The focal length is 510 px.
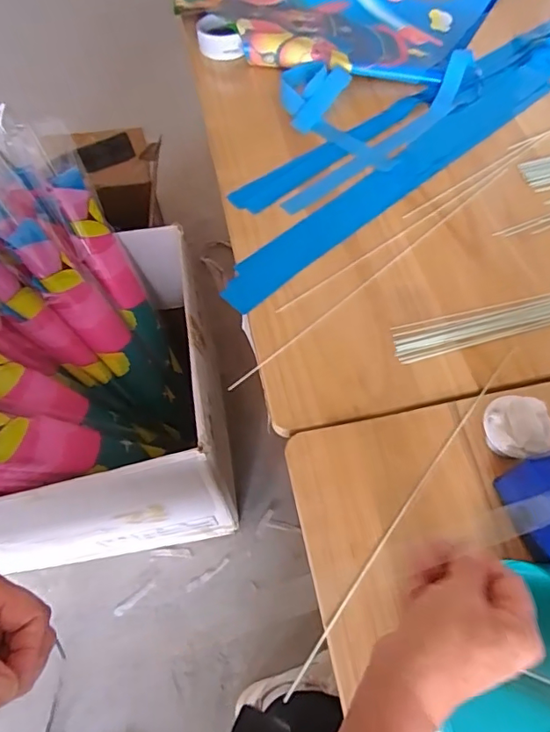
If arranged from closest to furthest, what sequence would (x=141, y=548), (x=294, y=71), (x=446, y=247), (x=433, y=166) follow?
(x=446, y=247)
(x=433, y=166)
(x=294, y=71)
(x=141, y=548)

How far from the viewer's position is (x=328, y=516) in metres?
0.427

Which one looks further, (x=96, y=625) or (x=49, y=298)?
(x=96, y=625)

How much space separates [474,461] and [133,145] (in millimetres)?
1000

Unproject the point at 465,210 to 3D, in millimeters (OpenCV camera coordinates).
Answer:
(216, -177, 585)

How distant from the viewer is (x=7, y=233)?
0.581 meters

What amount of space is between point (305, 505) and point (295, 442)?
0.056 meters

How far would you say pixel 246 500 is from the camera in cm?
94.3

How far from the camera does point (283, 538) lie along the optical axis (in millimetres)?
915

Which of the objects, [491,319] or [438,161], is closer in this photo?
[491,319]

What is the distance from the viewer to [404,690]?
0.850ft

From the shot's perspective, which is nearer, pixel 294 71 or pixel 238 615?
pixel 294 71

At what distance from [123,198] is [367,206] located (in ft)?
2.258

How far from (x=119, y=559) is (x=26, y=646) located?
0.663 meters

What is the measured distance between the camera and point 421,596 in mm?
295

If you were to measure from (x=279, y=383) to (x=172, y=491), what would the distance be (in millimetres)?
245

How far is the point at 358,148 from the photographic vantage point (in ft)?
2.130

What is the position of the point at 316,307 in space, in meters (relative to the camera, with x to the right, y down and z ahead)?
(0.043, -0.061, 0.533)

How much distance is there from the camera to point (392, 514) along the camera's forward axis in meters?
0.419

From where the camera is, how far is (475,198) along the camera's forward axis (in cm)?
59.4

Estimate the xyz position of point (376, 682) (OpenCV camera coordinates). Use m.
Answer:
(0.053, 0.166, 0.269)

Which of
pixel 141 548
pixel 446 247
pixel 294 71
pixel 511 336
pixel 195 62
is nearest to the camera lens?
pixel 511 336

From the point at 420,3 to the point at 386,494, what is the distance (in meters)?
0.758
